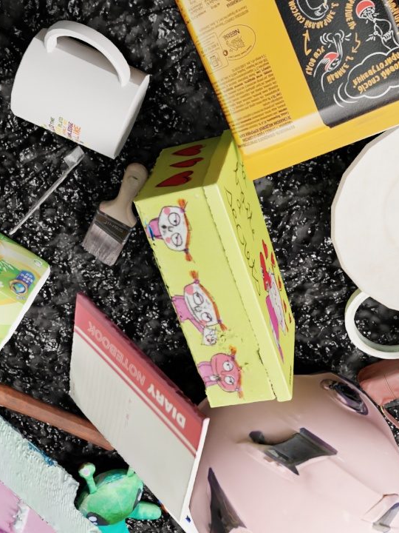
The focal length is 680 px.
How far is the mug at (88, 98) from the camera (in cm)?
54.6
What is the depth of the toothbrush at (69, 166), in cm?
54.6
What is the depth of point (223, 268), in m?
0.564
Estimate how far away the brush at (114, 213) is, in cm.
62.4
